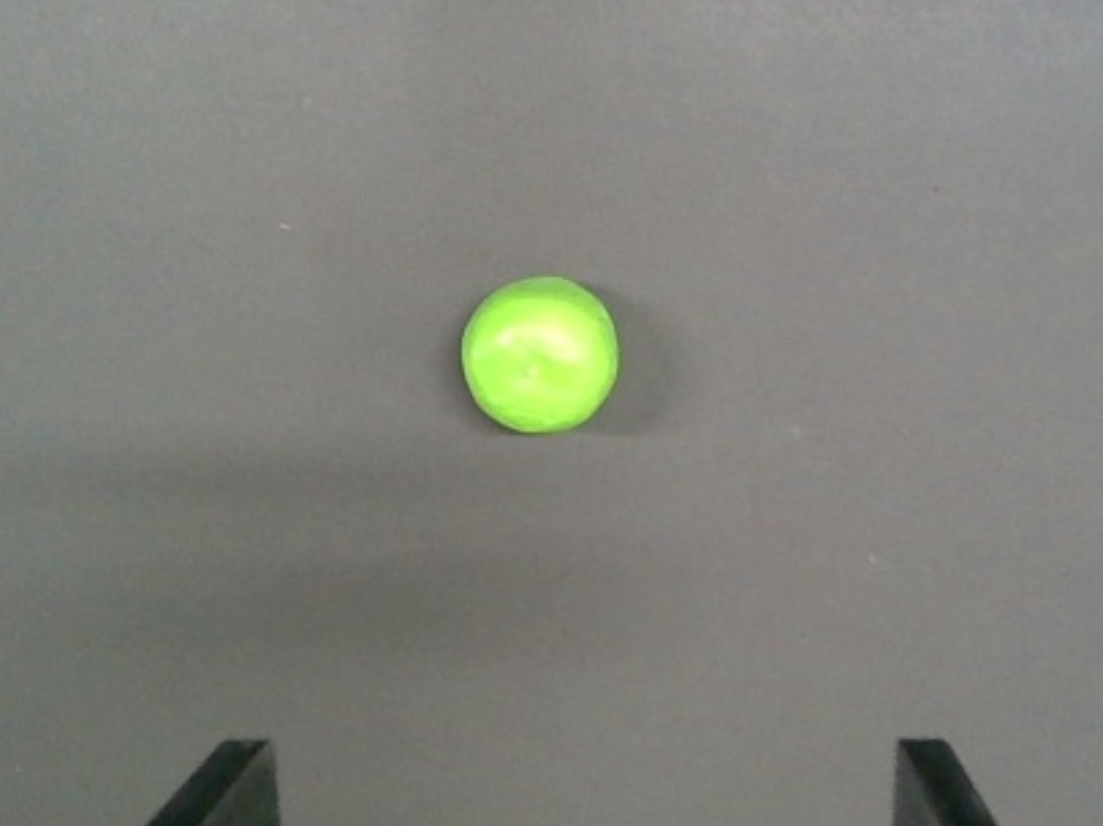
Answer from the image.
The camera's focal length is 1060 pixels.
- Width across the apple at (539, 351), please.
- 78 mm
